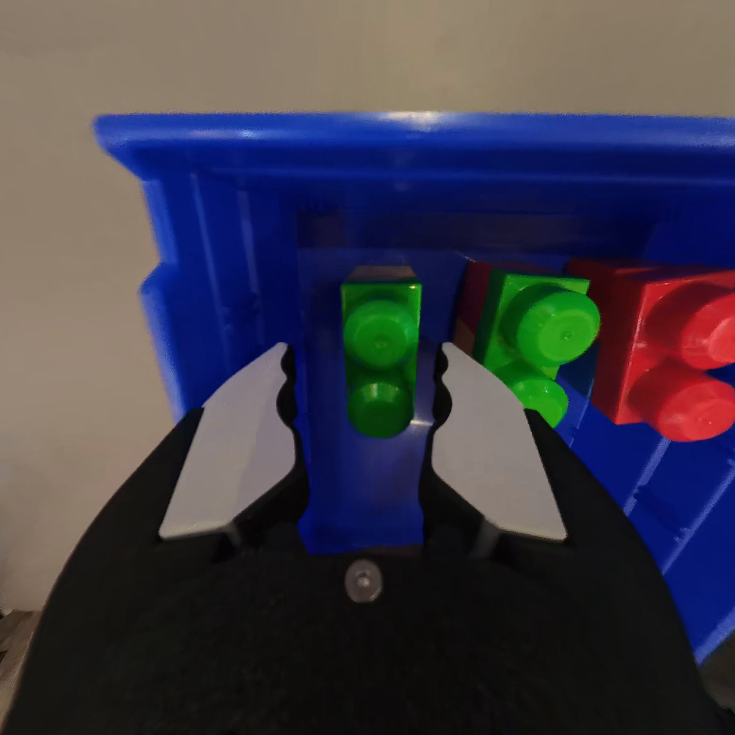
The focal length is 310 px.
> Which has more distance from the camera: the blue bin @ (397, 135) or the green two-stud block @ (379, 350)?
the green two-stud block
> How far does the camera sit from pixel (275, 415)?
about 8.7 centimeters
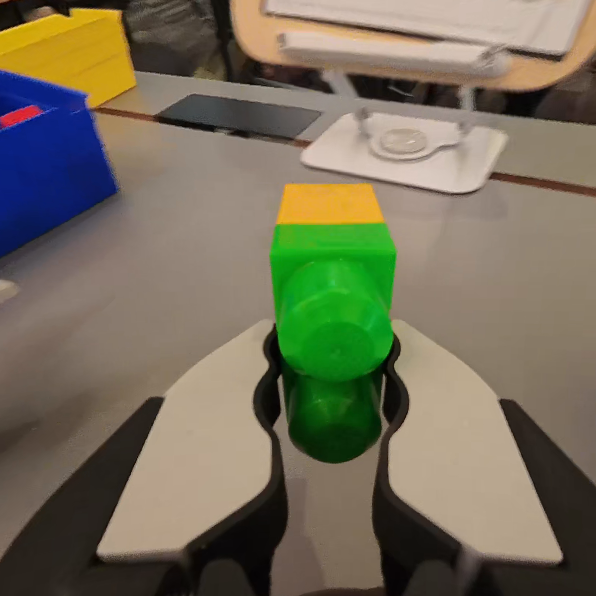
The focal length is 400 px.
> Which has more distance from the camera: the grey table @ (528, 290) or pixel (103, 287)?
pixel (103, 287)
> How far does the camera sit from pixel (315, 57)?
about 41.8 centimeters
